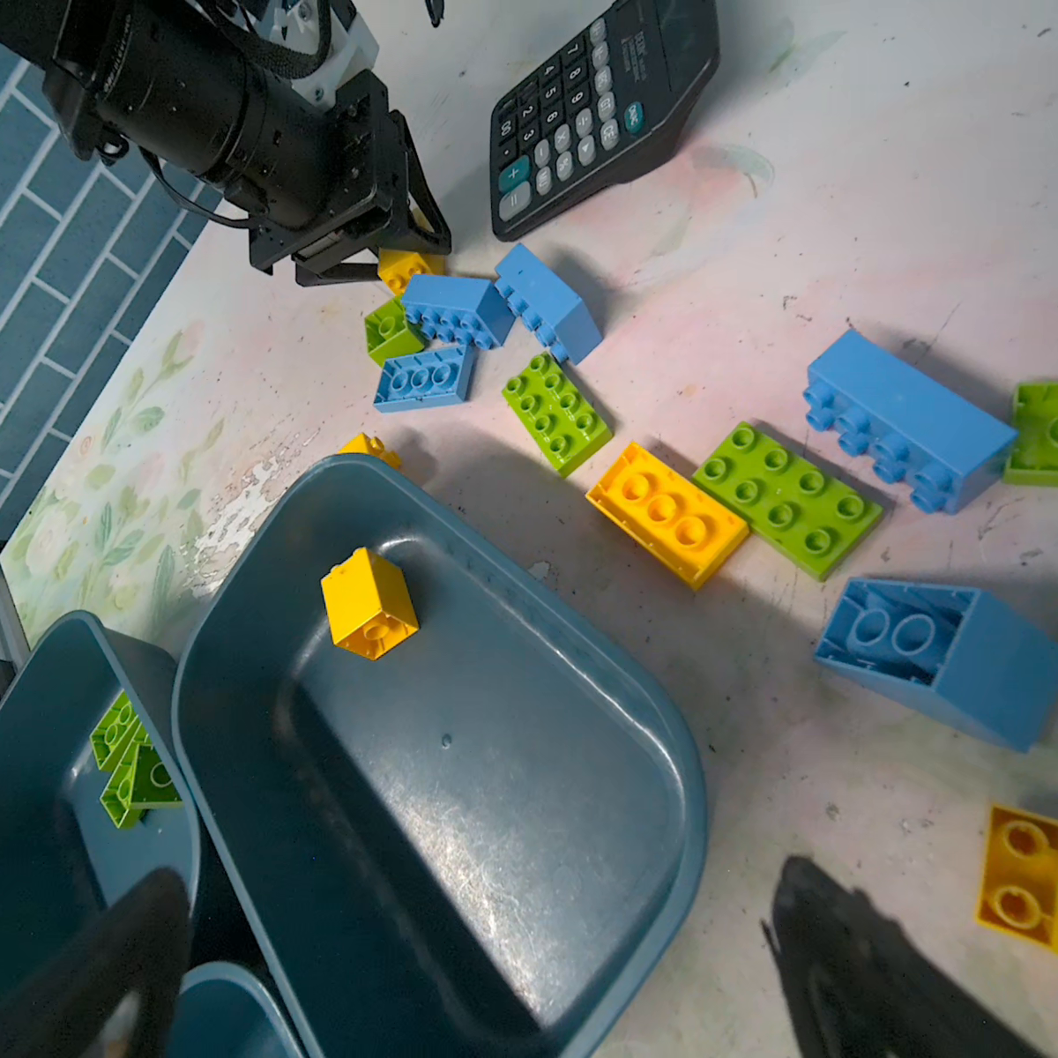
If the image's left-right axis were reversed, which side of the light blue lego seen at 927,438 would the yellow brick seen at 369,607 be on: right or left? Answer in JSON.
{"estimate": "right"}
Suppose a fan blew on the light blue lego seen at 927,438 from the side that faces away from the centre of the picture. Which way would it get pushed, right or left? Answer in JSON.
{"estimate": "left"}
Poking the yellow brick seen at 369,607 so it drifts away from the green brick seen at 804,512: left or right side, as the camera sees it? Answer in JSON.
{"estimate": "right"}
